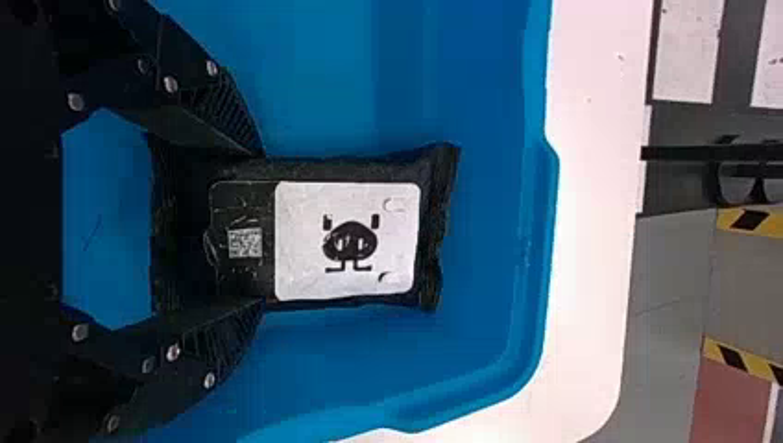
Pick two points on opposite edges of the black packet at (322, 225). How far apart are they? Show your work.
Actual span: about 13.2 cm
Edge pixels: (154, 223), (446, 228)
Span in the image = sqrt((446 - 154)^2 + (228 - 223)^2) = 292 px
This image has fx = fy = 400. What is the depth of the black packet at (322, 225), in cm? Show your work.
Distance from the camera = focal length * actual span / span in the image = 400 * 13.2 / 292 = 18.1 cm
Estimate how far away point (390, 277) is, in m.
0.193
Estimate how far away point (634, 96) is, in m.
0.317
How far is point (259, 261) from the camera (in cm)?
16.7
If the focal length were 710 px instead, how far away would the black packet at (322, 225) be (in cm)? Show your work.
Distance from the camera = focal length * actual span / span in the image = 710 * 13.2 / 292 = 32.1 cm
